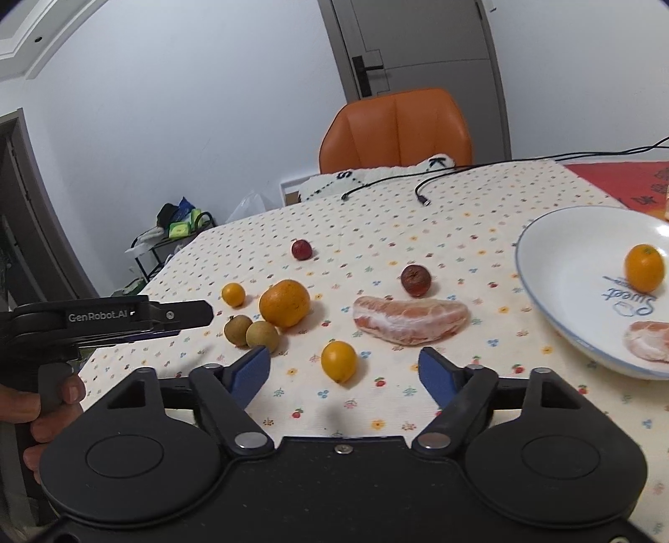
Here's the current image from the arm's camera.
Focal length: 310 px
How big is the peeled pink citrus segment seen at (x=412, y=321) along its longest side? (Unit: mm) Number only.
82
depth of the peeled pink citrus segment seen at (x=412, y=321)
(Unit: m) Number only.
0.205
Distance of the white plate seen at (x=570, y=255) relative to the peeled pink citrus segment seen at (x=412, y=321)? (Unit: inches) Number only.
6.3
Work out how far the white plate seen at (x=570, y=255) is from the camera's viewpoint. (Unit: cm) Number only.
22.0
